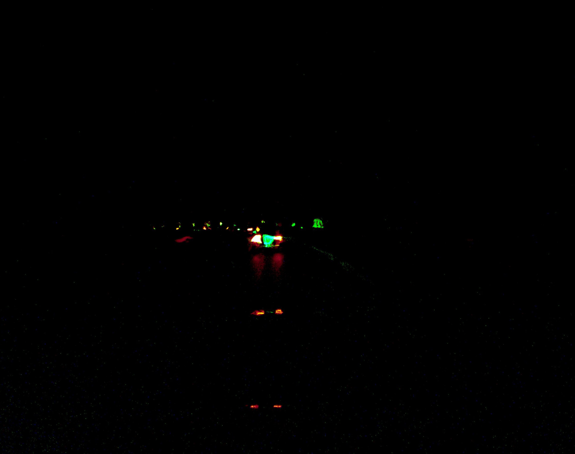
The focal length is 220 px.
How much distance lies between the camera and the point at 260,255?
1170 centimetres

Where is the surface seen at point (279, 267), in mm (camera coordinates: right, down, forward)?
(-455, 1542, 8156)

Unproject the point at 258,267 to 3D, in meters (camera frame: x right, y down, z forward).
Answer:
(-1.23, 1.54, 8.03)

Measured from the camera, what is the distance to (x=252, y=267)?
8.19 metres

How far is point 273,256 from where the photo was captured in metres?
11.2

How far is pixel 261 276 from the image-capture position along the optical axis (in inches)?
271

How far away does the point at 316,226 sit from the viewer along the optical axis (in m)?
28.1

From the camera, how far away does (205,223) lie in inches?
2853

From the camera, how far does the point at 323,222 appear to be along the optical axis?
92.6ft

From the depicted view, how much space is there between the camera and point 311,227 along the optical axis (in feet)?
92.2

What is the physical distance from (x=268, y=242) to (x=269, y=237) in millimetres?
278

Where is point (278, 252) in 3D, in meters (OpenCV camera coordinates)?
(-0.74, 1.52, 12.24)

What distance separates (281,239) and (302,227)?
18775 millimetres

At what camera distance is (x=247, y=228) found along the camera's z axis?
184 ft
